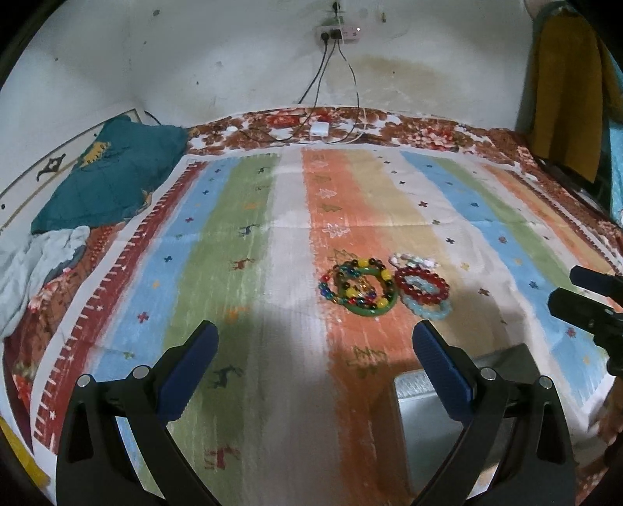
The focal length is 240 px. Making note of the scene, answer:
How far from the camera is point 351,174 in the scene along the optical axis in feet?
1.824

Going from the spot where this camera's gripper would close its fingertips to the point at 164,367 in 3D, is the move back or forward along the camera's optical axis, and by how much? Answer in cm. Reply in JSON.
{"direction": "back", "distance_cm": 6.5}

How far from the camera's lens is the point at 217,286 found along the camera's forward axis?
11.60 inches

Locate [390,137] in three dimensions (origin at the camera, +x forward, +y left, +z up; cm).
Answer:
(79.1, -28.1, 45.0)

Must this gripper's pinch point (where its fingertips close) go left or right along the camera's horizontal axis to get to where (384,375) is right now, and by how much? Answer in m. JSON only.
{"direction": "right", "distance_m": 0.067}

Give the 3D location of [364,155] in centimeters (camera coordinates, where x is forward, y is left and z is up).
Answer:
(66.0, -14.6, 30.3)

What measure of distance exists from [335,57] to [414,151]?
0.551 meters

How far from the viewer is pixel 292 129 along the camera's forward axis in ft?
2.717

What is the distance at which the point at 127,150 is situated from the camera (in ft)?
1.763

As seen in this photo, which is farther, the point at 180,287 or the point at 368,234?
the point at 368,234

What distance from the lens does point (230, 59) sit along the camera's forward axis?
2.370 ft

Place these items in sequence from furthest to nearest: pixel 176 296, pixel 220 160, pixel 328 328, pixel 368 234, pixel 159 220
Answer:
pixel 220 160
pixel 159 220
pixel 368 234
pixel 176 296
pixel 328 328

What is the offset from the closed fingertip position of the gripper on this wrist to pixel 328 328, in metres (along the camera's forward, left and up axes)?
(0.120, -0.014, -0.042)

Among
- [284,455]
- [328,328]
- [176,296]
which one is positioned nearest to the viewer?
[284,455]

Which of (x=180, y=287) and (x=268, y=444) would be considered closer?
(x=268, y=444)

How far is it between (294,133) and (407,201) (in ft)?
1.813

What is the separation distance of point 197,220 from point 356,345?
365mm

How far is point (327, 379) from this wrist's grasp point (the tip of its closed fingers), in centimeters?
11.3

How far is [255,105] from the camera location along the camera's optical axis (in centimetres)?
89.2

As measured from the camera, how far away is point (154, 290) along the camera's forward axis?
284mm

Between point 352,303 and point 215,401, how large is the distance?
185 mm

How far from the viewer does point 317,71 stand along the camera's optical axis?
0.797 m

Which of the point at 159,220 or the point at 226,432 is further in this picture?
the point at 159,220

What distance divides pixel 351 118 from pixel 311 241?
30.19 inches

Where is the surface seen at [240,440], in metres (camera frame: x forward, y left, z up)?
(0.154, 0.065, -0.158)

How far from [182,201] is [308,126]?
0.603 m

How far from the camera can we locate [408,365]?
214 mm
